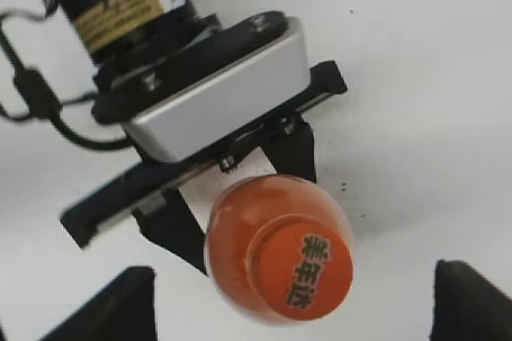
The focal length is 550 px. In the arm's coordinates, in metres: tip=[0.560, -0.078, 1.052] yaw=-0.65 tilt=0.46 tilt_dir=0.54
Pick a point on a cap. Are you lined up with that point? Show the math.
Cap: pixel (303, 265)
Where the gripper would land: (270, 278)
Offset right in the image: about 0.009 m
Offset up in the image: about 0.003 m
Image right, in the arm's axes = (cos(yaw), sin(yaw)) = (cos(-0.65), sin(-0.65)) = (0.796, -0.605)
Image up, in the arm's axes = (-sin(yaw), cos(yaw)) = (0.605, 0.796)
Move = offset right * image right + offset up * image up = 0.009 * (0.796, -0.605) + 0.003 * (0.605, 0.796) = (0.009, -0.003) m
Target = tip + move = (0.560, -0.078) + (0.009, -0.003) = (0.569, -0.081) m
Distance to move = sqrt(0.009^2 + (-0.003)^2) = 0.009 m
Lined up (within 0.02 m)? 0.009 < 0.02, so yes
